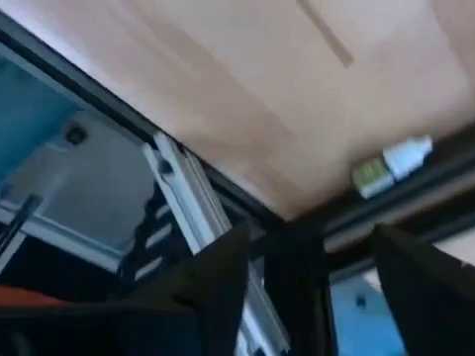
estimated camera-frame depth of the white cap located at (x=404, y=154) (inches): 7
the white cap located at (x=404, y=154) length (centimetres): 3
